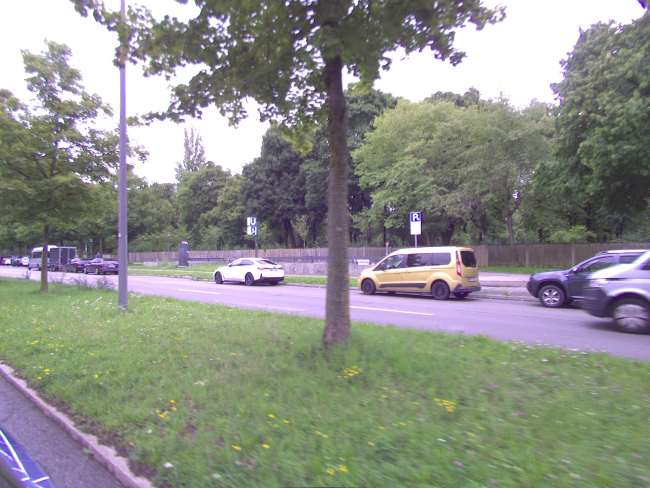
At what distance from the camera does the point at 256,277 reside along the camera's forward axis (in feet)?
68.7

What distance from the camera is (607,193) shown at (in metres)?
19.4

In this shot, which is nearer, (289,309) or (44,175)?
(289,309)

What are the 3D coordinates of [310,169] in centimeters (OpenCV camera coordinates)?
(-166, -879, 4923)

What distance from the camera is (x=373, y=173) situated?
114 feet

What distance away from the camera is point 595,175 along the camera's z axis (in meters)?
16.9

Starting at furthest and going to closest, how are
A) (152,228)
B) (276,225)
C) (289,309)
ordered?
1. (276,225)
2. (152,228)
3. (289,309)

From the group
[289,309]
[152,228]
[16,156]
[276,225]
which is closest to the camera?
[289,309]

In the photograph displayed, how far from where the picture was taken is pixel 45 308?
936 cm

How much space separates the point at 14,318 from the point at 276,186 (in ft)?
149

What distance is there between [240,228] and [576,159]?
48.6 m

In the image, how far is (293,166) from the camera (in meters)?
52.0

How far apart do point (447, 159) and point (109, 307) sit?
27.6m

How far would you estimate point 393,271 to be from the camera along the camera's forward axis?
15.1 metres

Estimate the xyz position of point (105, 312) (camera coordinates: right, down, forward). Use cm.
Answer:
(-453, 137, 840)

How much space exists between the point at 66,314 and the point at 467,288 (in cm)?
1122

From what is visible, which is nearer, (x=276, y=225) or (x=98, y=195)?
(x=98, y=195)

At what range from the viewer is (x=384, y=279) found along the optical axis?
15.4m

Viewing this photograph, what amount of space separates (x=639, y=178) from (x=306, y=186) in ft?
115

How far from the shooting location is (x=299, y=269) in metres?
26.5

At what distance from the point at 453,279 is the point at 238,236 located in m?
50.2

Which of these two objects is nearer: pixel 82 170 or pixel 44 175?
pixel 82 170

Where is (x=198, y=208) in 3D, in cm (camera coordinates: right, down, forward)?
(-2078, -561, 6717)
